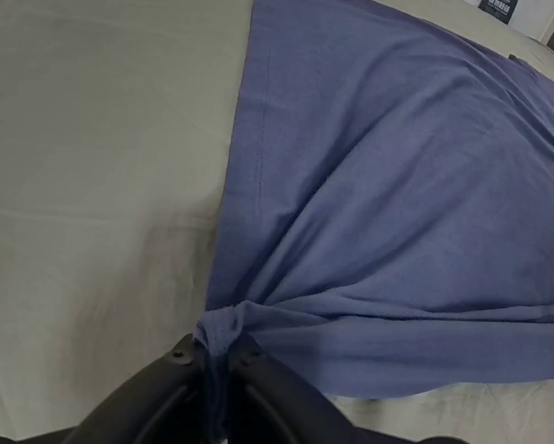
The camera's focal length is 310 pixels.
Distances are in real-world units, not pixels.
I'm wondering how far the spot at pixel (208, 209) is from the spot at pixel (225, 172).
1 inch
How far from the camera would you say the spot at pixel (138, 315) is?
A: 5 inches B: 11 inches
A
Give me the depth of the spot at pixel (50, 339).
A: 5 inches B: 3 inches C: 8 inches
A
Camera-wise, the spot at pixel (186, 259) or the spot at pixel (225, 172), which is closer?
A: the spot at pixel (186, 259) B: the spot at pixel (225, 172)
A
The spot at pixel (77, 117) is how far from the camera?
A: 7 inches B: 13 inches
A
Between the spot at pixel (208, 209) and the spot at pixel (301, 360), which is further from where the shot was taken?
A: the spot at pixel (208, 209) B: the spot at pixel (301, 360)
A
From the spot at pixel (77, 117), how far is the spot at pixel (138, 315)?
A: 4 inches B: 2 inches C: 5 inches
C
